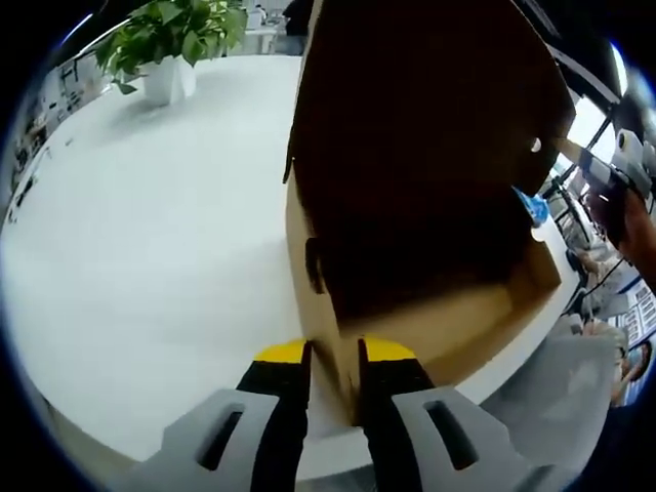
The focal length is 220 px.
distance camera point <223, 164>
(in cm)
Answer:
23.9 cm, roughly.
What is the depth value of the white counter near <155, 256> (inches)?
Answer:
Somewhere near 6.2 in.
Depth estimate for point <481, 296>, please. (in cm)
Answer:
The depth is 21.0 cm.
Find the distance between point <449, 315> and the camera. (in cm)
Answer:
I'd estimate 18.9 cm.
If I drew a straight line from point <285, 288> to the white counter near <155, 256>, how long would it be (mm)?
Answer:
It comes to 139 mm.
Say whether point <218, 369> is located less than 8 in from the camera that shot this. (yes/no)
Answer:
Yes.
